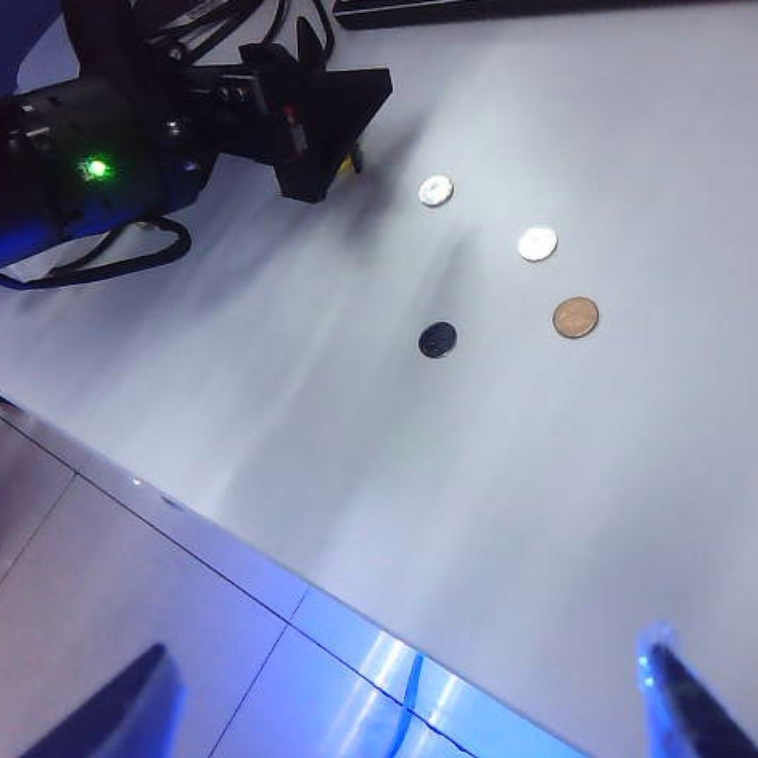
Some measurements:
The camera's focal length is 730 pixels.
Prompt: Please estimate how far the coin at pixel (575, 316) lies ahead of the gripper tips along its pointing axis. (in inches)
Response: approximately 8.8 in

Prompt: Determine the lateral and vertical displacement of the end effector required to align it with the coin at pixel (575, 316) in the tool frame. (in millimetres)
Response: right: 46 mm, then down: 66 mm

